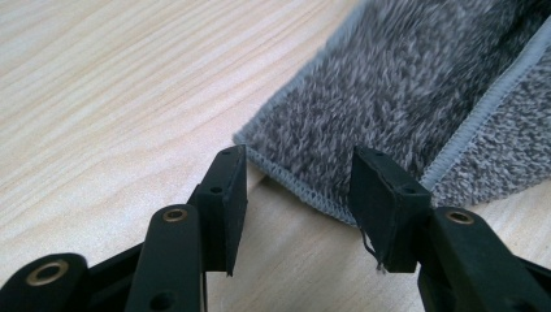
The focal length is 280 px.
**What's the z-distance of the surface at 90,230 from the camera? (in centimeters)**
About 10.6 cm

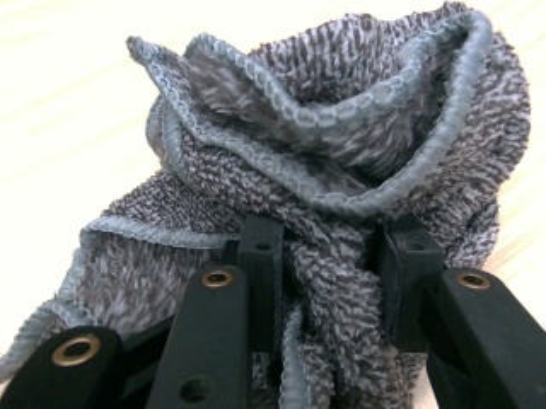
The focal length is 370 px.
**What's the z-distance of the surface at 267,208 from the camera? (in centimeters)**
About 8.9 cm

